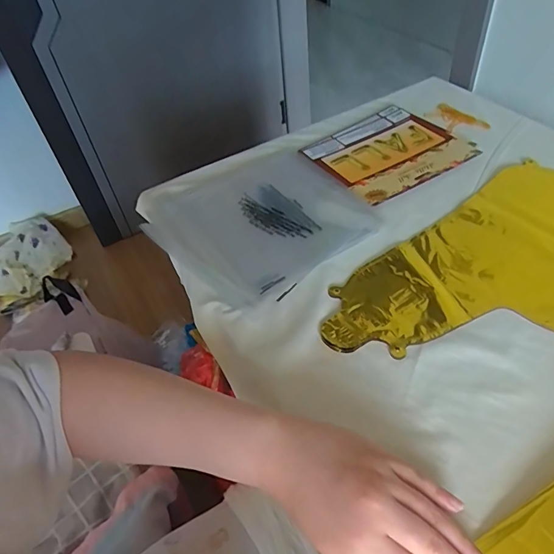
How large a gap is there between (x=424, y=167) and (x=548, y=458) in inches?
15.40

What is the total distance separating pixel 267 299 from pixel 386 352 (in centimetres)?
13.2

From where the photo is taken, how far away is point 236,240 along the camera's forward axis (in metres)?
0.53

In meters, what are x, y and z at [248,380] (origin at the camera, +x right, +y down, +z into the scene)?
(-0.027, 0.099, 0.418)

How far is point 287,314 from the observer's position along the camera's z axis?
44.8cm

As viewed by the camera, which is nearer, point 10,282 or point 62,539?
point 62,539

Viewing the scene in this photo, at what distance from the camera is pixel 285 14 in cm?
173.0

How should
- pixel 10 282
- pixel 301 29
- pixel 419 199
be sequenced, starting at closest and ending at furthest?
pixel 419 199
pixel 10 282
pixel 301 29

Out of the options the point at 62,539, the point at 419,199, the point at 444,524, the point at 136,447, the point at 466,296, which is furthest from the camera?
the point at 62,539

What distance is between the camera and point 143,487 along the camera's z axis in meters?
0.66

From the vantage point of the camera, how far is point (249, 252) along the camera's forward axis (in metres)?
0.51

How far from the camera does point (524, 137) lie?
65.1 cm

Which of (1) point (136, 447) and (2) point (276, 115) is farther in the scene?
(2) point (276, 115)

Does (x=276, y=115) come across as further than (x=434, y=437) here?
Yes

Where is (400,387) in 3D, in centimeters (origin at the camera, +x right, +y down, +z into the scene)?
(10.9, 9.8, 39.1)

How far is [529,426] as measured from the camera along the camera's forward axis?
356mm

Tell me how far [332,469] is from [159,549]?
1.138 feet

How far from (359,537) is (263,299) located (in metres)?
0.24

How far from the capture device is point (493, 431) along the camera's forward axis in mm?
359

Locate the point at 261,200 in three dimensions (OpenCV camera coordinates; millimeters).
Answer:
(-20, -100, 579)

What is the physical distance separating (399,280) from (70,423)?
340mm

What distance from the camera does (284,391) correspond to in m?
0.40

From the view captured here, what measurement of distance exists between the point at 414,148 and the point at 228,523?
1.844ft
